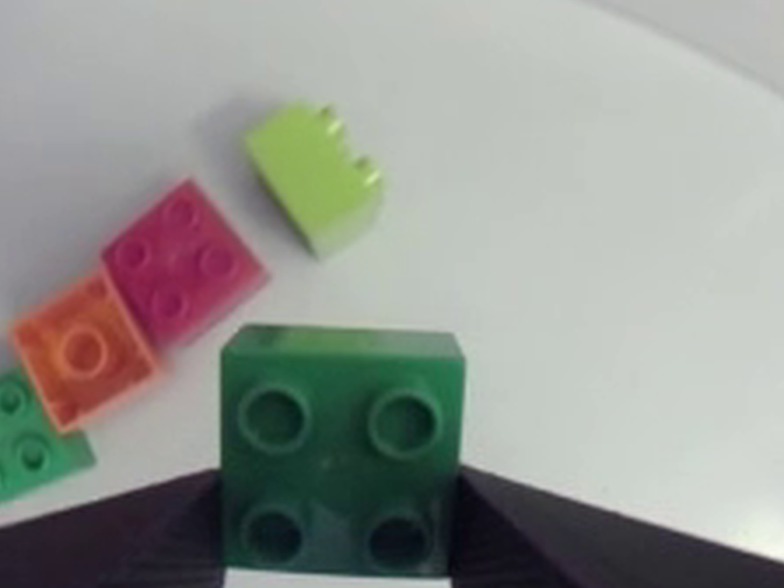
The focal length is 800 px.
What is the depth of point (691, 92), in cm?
21.8
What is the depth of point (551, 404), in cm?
20.8
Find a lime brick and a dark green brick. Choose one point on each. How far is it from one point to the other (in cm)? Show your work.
Lime brick: at (313, 176), depth ~ 18.7 cm
Dark green brick: at (348, 446), depth ~ 9.6 cm
Difference across the image ~ 4.5 cm
Depth difference = 18.7 - 9.6 = 9.1 cm
Distance = sqrt(difference across the image**2 + depth difference**2) = sqrt(4.5**2 + 9.1**2) = 10.2 cm
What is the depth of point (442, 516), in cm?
9.7
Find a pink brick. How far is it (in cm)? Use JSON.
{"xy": [183, 260], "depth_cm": 19.7}
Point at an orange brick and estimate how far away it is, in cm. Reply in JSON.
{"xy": [82, 344], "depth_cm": 19.7}
